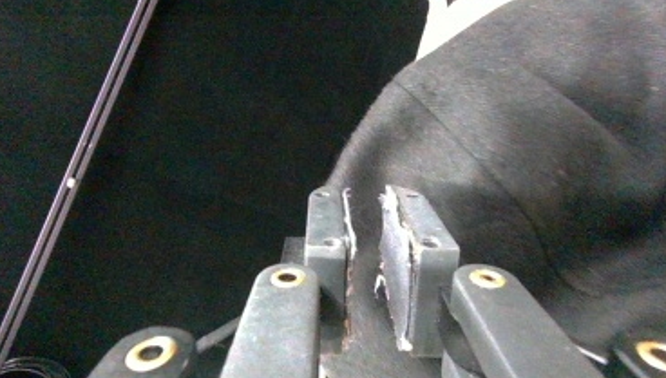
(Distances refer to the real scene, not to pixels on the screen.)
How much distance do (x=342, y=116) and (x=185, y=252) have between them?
2.239 feet

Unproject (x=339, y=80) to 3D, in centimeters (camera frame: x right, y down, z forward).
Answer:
(2.1, -36.0, 130.8)

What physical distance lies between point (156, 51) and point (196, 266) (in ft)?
2.176

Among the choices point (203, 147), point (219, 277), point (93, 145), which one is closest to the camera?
point (93, 145)

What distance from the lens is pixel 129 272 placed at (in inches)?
46.67

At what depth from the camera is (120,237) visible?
114.3cm

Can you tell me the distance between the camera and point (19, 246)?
101.2 centimetres

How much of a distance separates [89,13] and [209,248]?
729mm

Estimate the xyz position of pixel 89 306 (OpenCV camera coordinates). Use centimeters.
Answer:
(-73.1, 35.3, 116.4)

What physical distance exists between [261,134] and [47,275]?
0.725 meters

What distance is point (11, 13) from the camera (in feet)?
2.917

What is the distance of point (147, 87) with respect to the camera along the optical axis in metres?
1.061

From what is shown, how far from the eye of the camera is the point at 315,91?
1282 mm

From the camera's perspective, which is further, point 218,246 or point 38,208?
point 218,246

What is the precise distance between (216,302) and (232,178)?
446mm

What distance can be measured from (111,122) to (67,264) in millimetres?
429

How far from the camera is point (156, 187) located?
45.19 inches

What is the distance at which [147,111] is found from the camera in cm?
107.7

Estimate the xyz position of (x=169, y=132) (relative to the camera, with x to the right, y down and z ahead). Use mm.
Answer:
(-468, -161, 1119)

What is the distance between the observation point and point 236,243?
51.58 inches

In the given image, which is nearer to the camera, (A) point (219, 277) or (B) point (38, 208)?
(B) point (38, 208)

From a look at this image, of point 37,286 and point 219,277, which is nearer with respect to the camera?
point 37,286

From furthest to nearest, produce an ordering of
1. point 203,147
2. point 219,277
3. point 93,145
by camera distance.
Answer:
point 219,277 → point 203,147 → point 93,145
